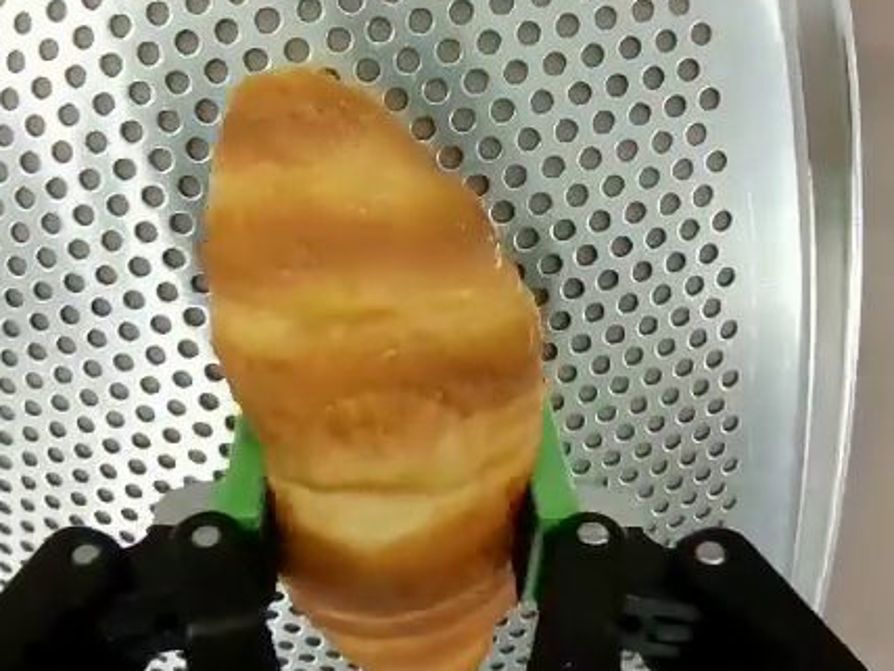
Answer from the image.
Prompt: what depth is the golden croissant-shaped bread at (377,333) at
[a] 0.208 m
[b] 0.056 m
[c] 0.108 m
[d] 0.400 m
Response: [c]

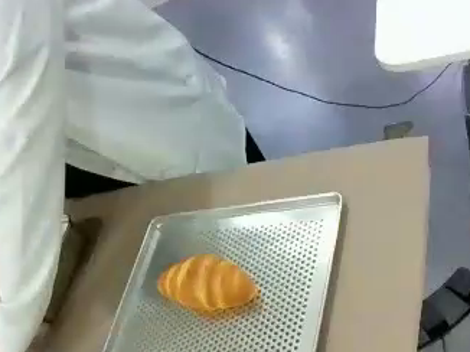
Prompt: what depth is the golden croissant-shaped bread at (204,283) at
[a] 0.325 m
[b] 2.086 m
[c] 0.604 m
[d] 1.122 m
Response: [c]

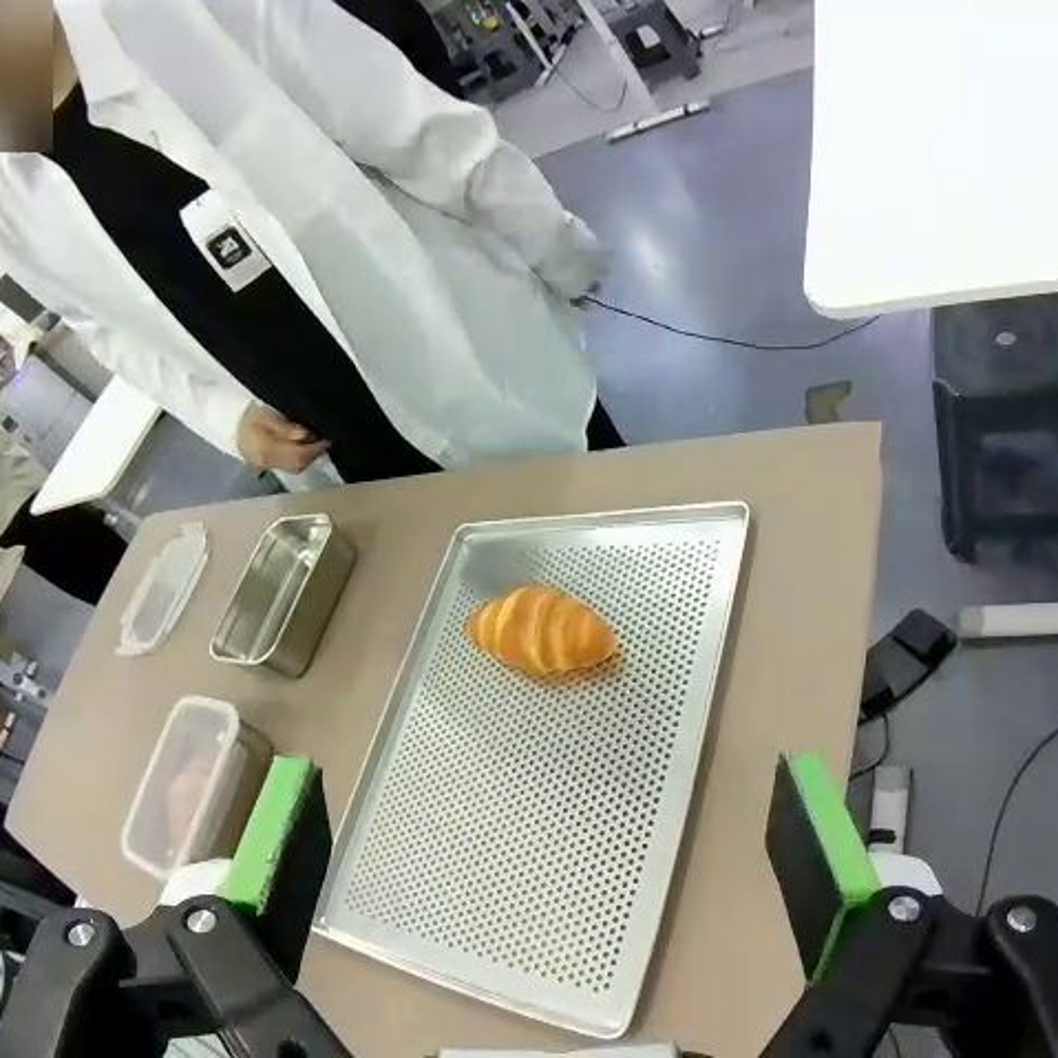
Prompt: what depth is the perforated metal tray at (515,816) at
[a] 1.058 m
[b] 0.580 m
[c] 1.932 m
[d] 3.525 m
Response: [b]

